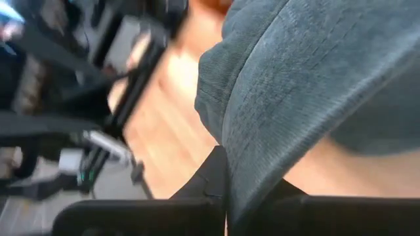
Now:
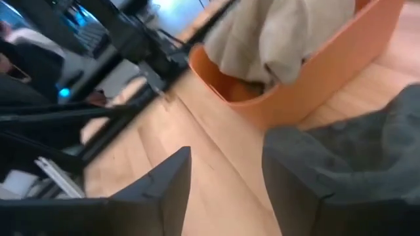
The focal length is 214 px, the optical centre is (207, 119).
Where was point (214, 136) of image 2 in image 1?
hidden
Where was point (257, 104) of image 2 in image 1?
hidden
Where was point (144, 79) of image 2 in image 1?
[150, 33]
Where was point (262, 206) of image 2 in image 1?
hidden
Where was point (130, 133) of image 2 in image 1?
[151, 90]
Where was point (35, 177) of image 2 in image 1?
[81, 154]
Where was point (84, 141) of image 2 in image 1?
[113, 109]
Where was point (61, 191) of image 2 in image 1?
[109, 154]
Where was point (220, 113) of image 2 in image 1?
hidden
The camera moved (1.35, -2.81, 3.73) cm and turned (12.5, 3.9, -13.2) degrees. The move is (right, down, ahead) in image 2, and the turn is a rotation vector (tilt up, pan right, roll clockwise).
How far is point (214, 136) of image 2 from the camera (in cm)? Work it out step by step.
In image 1: hidden, so can't triangulate
Estimated depth ≈ 39.7 cm
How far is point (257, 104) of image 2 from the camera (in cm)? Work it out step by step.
In image 1: hidden, so can't triangulate
Estimated depth ≈ 24.3 cm
